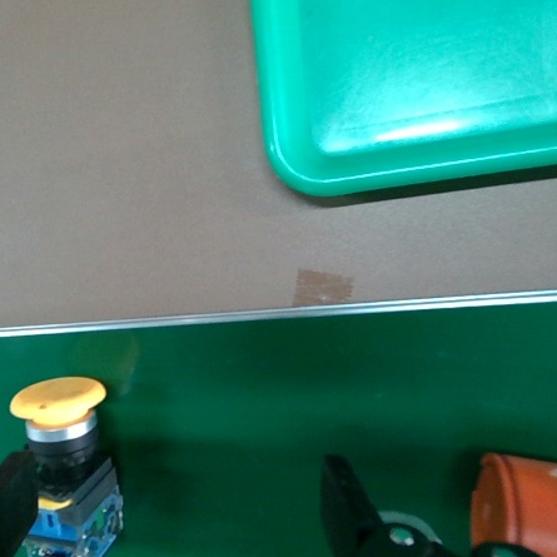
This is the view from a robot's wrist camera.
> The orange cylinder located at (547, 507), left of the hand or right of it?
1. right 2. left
1. right
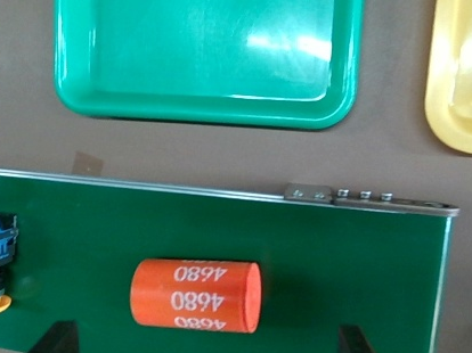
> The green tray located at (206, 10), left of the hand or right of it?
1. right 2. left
2. left
